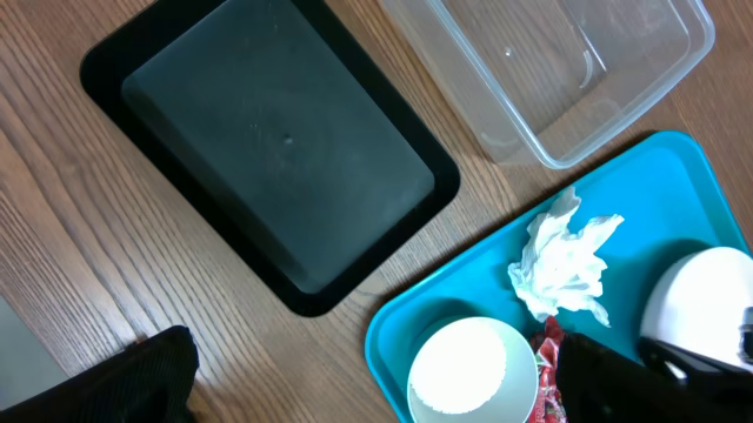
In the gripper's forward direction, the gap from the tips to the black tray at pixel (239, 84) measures 28.2 cm.
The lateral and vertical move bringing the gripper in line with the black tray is 12.3 cm left and 2.7 cm up.
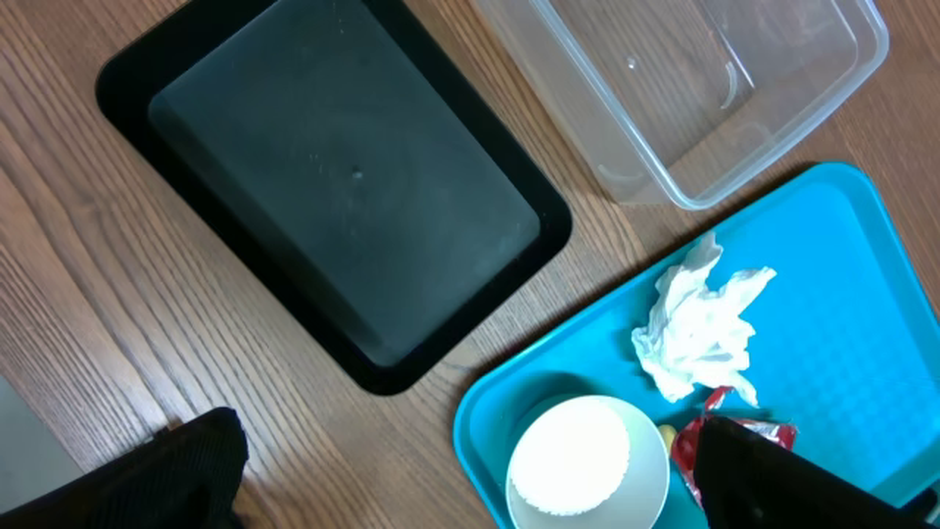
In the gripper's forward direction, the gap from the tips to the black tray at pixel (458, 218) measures 26.6 cm.
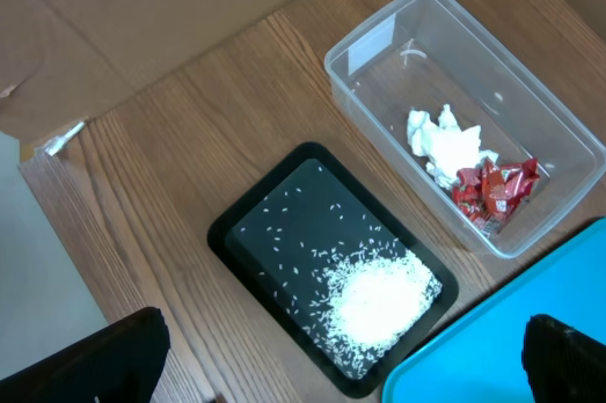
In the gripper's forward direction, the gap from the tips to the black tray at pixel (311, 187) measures 38.8 cm.
